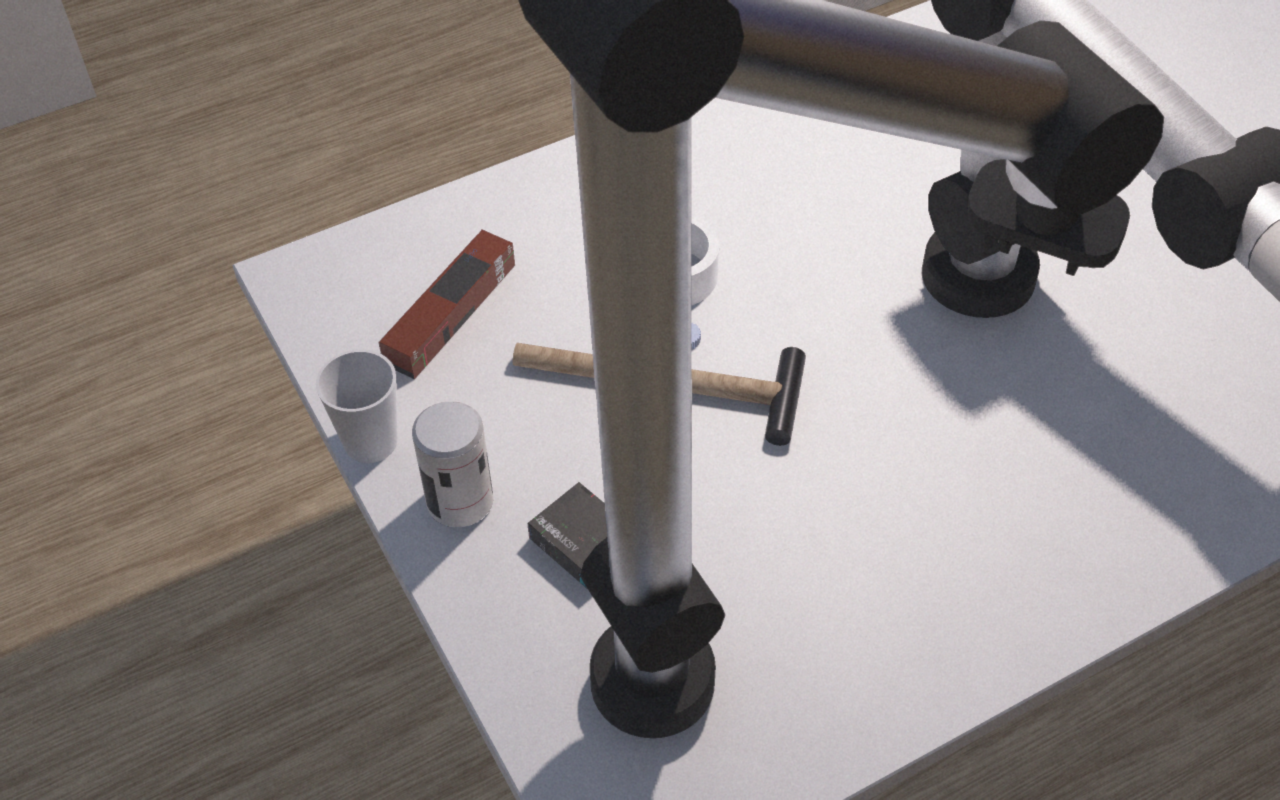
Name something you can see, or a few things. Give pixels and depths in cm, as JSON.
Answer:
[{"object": "can", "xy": [453, 463], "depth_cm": 143.0}]

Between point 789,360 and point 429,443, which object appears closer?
point 429,443

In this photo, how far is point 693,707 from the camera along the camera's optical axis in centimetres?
135.8

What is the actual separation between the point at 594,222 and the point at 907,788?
135.0 cm

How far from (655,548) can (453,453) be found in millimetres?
314

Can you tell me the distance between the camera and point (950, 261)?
168.2cm

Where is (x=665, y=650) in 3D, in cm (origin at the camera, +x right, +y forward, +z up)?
(2.1, 126.7, -20.3)

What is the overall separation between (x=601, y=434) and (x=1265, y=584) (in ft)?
4.898

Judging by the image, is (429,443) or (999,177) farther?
(429,443)

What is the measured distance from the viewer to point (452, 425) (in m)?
1.440

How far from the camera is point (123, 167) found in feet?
9.197

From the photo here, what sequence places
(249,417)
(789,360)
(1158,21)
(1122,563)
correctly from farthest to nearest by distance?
(249,417), (1158,21), (789,360), (1122,563)

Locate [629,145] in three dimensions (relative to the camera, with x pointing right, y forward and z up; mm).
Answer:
(-6, 850, 139)

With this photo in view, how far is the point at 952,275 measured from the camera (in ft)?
5.476

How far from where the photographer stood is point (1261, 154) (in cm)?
133.6

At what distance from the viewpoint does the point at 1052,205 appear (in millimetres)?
1053

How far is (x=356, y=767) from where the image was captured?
2.079 meters

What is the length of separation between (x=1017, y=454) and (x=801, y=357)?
0.784 feet
